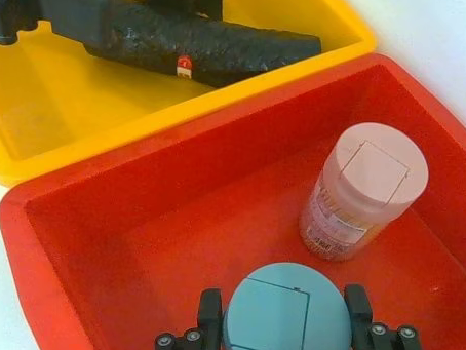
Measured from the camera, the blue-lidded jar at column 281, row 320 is 15.3 cm away.
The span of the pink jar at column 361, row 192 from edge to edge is 4.5 cm.
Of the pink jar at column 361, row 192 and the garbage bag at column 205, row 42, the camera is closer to the pink jar.
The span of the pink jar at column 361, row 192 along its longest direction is 8.6 cm.
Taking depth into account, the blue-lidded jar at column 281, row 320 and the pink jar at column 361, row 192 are 7.5 cm apart.
